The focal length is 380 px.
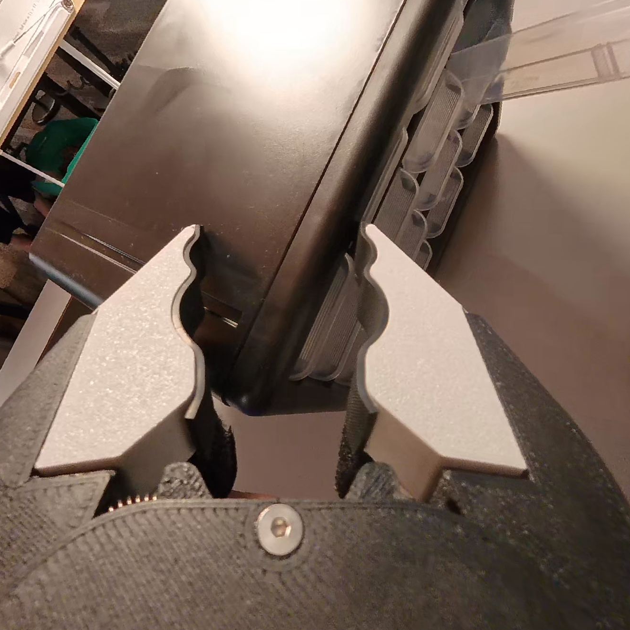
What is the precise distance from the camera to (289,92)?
14.7 cm

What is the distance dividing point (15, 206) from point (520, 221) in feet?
8.479

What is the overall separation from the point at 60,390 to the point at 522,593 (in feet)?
0.256

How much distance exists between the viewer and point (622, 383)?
0.915 ft

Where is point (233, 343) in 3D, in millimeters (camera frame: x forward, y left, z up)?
(133, 30, -8)

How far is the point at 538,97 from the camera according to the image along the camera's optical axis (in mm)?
329

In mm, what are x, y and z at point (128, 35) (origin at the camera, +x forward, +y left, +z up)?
(2037, 1148, 1711)

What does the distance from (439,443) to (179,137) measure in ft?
0.533

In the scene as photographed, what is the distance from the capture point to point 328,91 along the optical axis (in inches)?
5.53

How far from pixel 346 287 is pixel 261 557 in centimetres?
11.3

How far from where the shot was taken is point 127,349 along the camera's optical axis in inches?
3.17

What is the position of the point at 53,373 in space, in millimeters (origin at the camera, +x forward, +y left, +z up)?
(74, 53, -11)

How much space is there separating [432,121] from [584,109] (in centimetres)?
20.4

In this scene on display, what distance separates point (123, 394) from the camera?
0.072 meters

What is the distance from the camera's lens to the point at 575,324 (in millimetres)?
293

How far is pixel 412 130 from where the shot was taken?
0.191m

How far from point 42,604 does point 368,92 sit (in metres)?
0.155

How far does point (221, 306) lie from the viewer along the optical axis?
0.137 metres
